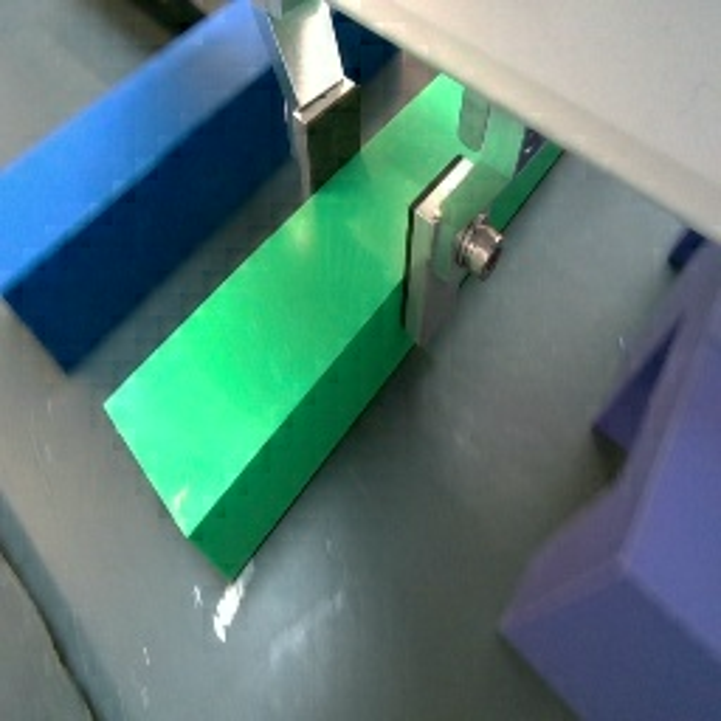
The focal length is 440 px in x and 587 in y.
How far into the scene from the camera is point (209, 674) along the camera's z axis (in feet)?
0.394

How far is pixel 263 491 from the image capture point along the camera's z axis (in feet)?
0.406

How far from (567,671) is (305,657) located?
2.64 inches

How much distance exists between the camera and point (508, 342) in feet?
0.529

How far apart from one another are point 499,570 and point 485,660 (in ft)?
0.064

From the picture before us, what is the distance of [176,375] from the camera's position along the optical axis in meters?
0.120

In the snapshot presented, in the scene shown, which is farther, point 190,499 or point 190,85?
point 190,85

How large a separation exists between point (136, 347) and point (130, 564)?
0.194 ft

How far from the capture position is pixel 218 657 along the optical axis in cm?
12.2

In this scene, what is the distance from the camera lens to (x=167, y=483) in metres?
0.109

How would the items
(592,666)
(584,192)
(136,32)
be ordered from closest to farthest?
1. (592,666)
2. (584,192)
3. (136,32)

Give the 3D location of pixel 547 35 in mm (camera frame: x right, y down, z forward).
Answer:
(28, -35, 62)

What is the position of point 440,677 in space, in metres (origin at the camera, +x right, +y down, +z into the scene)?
(0.024, 0.065, 0.119)

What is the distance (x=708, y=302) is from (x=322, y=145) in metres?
0.108

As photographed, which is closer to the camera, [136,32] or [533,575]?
[533,575]

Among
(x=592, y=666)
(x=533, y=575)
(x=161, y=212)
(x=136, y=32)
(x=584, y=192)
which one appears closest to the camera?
(x=592, y=666)

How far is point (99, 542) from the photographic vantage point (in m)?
0.134

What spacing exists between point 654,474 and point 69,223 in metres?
0.159

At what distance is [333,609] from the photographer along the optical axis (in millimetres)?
126

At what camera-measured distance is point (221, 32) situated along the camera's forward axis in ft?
0.575

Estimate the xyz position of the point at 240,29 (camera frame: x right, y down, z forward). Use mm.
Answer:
(-45, -100, 176)

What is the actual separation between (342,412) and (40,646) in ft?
0.308

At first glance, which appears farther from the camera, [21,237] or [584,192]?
[584,192]
